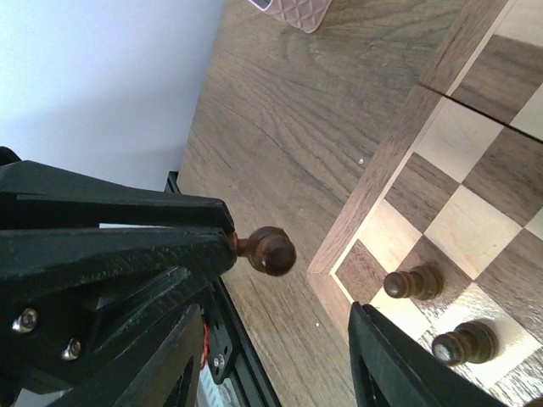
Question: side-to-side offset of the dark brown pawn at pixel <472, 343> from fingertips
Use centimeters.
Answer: From here, 7.6 centimeters right.

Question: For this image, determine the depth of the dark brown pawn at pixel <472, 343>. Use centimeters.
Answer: It's roughly 12.6 centimeters from the lens.

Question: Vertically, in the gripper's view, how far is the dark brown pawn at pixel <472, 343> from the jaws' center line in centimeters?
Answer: Approximately 3.1 centimeters down.

